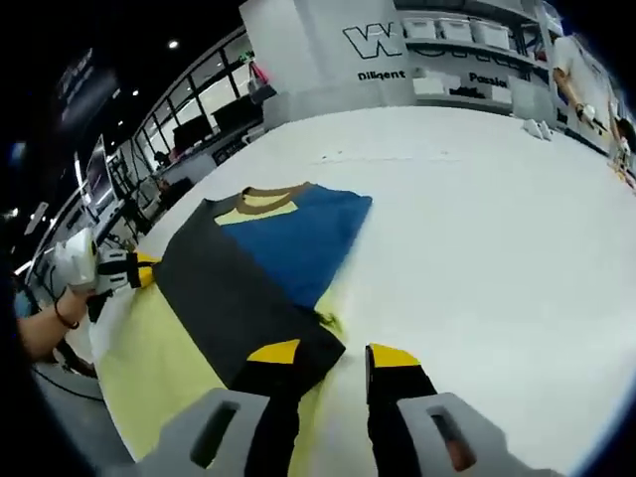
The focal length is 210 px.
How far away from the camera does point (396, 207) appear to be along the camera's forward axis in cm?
22.5

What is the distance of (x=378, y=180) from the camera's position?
0.905ft

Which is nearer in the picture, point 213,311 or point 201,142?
point 213,311

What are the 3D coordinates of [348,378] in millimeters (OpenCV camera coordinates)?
(11, 83, 115)

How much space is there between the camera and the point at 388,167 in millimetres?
299

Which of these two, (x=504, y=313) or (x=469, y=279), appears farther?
(x=469, y=279)

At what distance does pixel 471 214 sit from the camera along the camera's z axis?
18.8 centimetres

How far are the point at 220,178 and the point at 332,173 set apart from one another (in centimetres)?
37.8

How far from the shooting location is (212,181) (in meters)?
0.521

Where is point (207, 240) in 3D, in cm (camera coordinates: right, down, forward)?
(-17.2, -1.0, 25.7)

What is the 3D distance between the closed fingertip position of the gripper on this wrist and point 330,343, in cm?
1.4

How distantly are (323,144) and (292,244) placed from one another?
0.351 m

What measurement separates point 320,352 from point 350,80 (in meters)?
2.625

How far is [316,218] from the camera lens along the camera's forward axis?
0.774ft

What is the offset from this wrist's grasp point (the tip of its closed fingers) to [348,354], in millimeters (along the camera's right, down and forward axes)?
(1, 16, 0)

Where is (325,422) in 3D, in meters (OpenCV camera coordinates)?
(-0.003, 0.106, 0.095)

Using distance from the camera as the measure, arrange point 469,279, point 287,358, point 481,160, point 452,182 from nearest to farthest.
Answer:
point 287,358 < point 469,279 < point 452,182 < point 481,160

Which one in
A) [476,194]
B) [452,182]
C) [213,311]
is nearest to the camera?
[213,311]

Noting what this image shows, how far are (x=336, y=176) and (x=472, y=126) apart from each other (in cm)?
45.0

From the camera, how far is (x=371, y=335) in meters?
0.134

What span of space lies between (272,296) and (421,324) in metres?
0.118

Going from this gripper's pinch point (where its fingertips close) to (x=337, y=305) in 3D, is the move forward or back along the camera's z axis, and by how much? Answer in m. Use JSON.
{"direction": "forward", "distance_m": 0.030}

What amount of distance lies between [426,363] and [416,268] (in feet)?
0.255

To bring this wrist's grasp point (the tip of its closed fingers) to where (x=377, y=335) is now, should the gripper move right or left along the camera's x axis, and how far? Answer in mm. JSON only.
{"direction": "right", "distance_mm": 21}

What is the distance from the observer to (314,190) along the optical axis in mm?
284

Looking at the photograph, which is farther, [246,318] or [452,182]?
[452,182]

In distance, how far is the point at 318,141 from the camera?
1.608 ft
